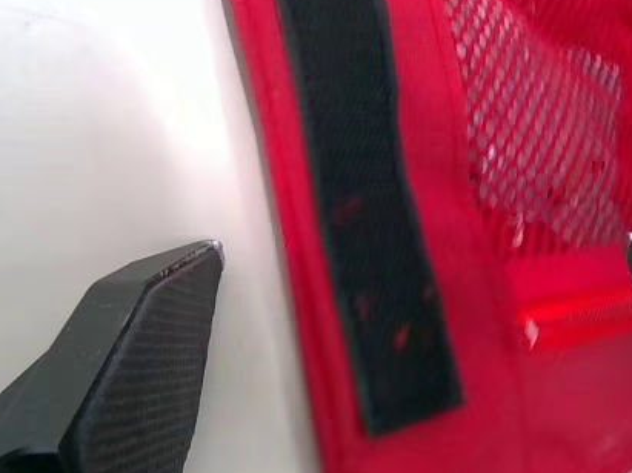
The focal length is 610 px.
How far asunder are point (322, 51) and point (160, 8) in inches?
1.20

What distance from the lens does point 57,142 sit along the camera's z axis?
0.320ft

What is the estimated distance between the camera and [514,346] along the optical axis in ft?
0.384

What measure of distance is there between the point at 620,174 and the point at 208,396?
0.117 metres

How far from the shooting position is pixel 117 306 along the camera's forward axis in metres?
0.074

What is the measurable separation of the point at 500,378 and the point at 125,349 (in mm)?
73

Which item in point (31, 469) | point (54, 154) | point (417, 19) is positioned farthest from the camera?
point (417, 19)

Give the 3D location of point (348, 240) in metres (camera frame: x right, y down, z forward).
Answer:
(0.006, 0.001, 0.108)

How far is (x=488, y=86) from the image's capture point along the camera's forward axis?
0.134 metres

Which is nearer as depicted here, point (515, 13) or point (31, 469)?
point (31, 469)

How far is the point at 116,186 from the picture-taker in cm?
9.9

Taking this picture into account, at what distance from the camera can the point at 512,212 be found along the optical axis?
128 millimetres

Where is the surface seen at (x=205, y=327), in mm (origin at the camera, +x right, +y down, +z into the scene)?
(-16, 13, 92)

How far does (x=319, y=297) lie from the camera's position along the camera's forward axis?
104 millimetres

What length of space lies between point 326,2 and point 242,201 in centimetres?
4.3

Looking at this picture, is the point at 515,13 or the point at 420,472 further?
the point at 515,13

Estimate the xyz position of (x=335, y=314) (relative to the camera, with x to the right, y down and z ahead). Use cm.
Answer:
(0.4, 1.3, 10.4)

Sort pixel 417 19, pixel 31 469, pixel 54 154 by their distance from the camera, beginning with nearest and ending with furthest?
pixel 31 469 → pixel 54 154 → pixel 417 19

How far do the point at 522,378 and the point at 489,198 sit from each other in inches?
1.47

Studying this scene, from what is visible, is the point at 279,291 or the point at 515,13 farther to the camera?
the point at 515,13

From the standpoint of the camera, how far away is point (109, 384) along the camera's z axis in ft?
0.217

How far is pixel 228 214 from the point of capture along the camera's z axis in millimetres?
106

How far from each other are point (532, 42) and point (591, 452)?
96 millimetres
